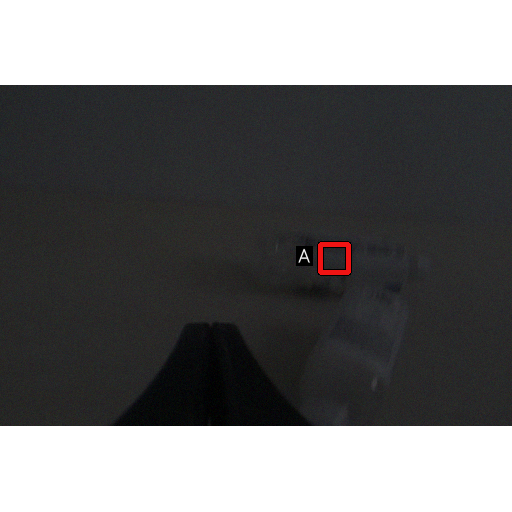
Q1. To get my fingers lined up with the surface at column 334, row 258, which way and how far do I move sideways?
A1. 13.4 centimeters right or so.

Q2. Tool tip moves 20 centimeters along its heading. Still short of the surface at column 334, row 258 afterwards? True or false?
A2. True.

